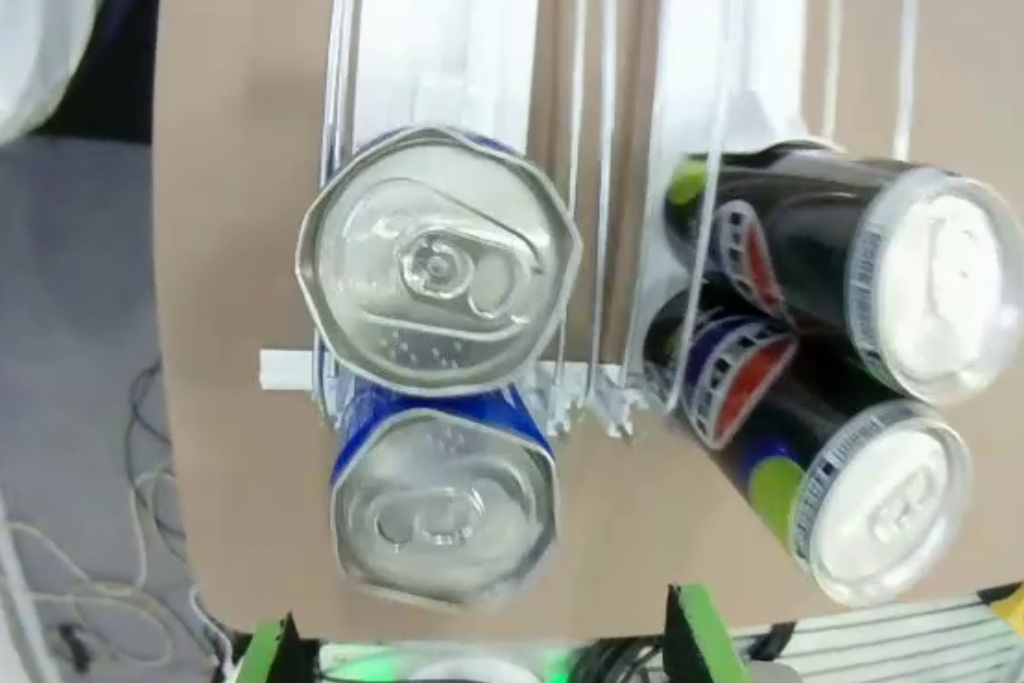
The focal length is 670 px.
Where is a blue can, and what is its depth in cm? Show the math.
Pixel: (445, 480)
Opposite edges: (330, 490), (557, 498)
Size in pixels = √((557 − 330)² + (498 − 490)²) = 227 px
Real size ≈ 4.8 cm
Distance from the camera = focal length × real size ÷ size in pixels = 670 × 4.8 ÷ 227 = 14.2 cm
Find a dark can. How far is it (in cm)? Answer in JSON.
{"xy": [847, 466], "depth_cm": 14.0}
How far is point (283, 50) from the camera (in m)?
0.220
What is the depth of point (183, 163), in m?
0.233
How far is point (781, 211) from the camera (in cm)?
16.1
